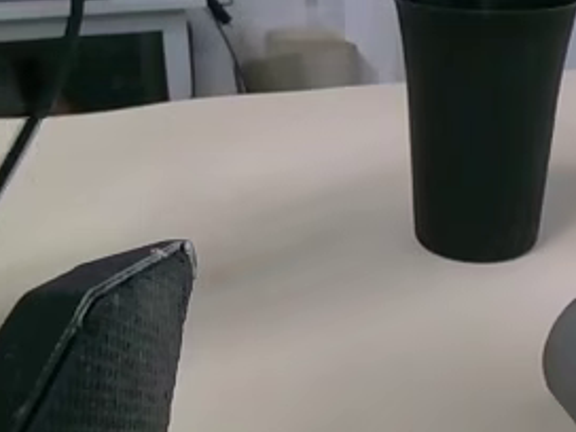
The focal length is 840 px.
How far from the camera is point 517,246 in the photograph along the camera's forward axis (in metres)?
0.37

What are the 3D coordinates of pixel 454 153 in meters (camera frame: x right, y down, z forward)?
(0.072, -0.027, 0.355)

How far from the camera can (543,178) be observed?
37.8cm

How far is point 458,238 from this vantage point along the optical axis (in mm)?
371

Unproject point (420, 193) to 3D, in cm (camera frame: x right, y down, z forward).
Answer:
(6.2, -1.0, 38.2)

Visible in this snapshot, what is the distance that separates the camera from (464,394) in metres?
0.28

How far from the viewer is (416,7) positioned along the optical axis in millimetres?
333

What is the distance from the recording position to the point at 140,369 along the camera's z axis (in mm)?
86

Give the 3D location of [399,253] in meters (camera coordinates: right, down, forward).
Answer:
(0.053, 0.017, 0.389)

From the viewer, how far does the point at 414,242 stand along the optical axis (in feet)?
1.30

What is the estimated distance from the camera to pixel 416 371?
299mm

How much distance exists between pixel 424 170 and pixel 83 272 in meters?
0.30

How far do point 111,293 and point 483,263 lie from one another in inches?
12.30

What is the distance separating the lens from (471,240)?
37.0 cm
